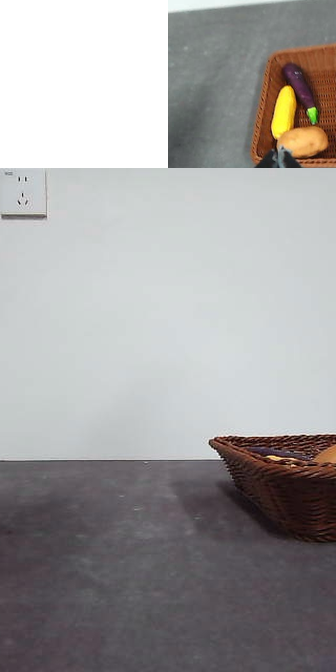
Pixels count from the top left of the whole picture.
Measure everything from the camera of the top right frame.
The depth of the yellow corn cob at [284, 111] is 55.8 cm.
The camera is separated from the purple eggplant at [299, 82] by 59.7 cm.
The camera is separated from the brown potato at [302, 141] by 48.7 cm.
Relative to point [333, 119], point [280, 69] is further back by 9.3 cm.
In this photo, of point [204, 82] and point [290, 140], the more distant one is point [204, 82].
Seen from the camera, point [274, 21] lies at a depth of 84.3 cm.
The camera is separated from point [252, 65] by 75.1 cm.
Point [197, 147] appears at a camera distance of 63.8 cm.
